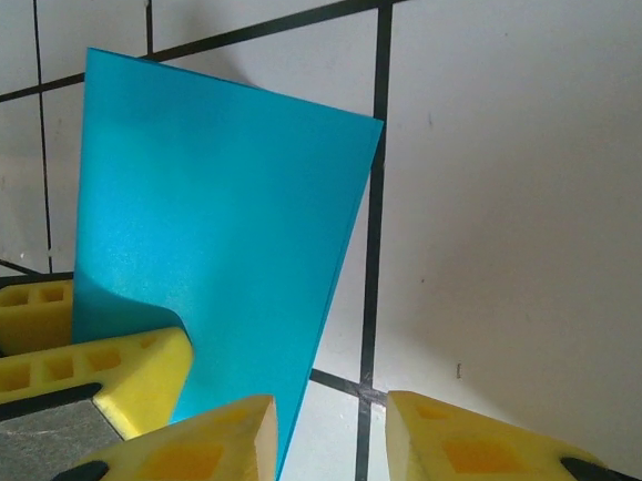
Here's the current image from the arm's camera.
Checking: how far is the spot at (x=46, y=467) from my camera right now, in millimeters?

115

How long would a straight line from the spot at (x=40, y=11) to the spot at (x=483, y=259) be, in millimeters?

242

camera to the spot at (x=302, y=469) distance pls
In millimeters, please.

134

